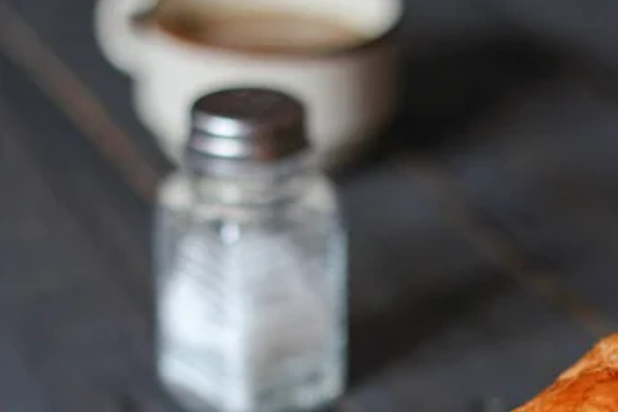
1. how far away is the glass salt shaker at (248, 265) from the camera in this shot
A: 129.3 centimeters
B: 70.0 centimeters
B
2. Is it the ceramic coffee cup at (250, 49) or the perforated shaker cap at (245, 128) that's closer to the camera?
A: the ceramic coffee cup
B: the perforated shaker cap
B
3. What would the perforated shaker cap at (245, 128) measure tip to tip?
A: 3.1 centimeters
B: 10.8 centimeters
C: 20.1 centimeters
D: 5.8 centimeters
A
